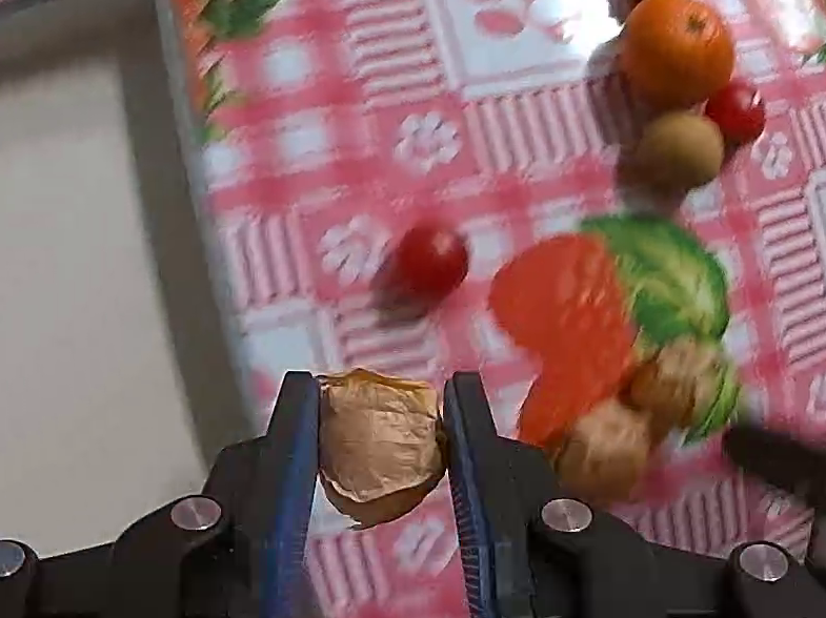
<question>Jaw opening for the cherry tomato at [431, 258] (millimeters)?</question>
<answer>22</answer>
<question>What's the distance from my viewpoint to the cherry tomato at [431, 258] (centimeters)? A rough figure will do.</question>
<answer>18</answer>
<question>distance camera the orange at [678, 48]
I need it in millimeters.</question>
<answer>185</answer>
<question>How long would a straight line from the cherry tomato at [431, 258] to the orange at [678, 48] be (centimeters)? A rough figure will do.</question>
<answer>10</answer>
